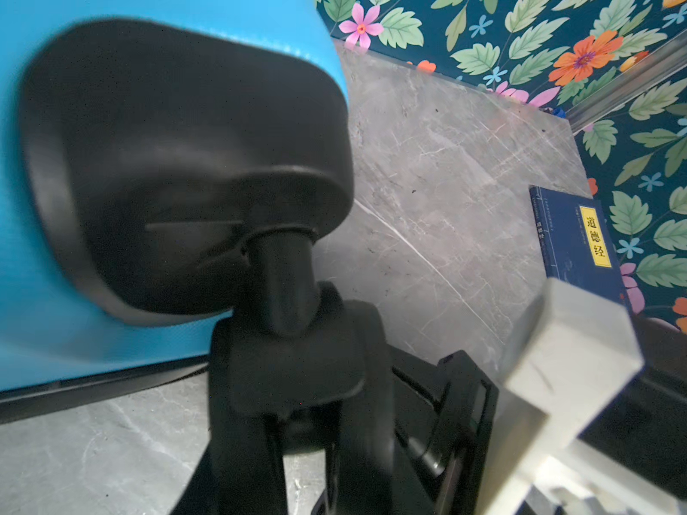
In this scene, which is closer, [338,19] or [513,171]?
[338,19]

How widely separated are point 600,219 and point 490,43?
0.310m

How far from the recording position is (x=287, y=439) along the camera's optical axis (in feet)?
0.220

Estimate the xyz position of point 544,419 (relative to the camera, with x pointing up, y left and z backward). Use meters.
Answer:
(-0.045, -0.058, -0.093)

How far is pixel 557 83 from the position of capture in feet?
1.860

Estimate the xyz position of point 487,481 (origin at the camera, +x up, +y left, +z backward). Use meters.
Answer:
(-0.080, -0.054, -0.118)

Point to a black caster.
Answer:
(290,356)

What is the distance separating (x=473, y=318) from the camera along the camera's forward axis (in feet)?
1.220

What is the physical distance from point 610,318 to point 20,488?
0.325 metres

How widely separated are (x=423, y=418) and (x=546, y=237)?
1.402 feet

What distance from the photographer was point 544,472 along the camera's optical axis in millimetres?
107

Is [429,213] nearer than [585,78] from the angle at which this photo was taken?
Yes

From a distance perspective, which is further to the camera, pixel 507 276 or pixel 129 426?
pixel 507 276

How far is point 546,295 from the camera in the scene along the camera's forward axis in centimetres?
9.8

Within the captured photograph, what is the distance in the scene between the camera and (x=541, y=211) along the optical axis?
18.67 inches

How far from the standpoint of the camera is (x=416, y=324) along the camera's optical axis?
1.095ft

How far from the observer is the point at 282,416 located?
0.059 meters

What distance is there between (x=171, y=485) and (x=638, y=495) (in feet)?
0.843
